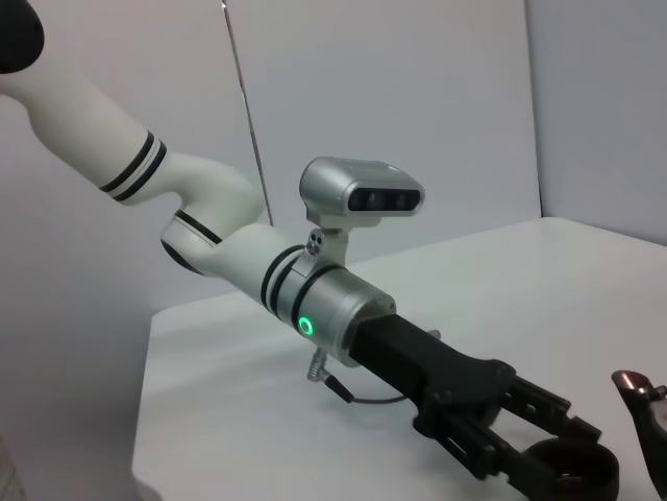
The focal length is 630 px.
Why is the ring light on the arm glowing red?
The ring light on the arm is actually glowing green, not red.

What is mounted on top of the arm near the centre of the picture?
It is a silver camera-like sensor with a dark front panel.

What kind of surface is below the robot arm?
It is a plain, smooth white tabletop.

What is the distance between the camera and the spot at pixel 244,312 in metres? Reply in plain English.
Around 0.773 metres.

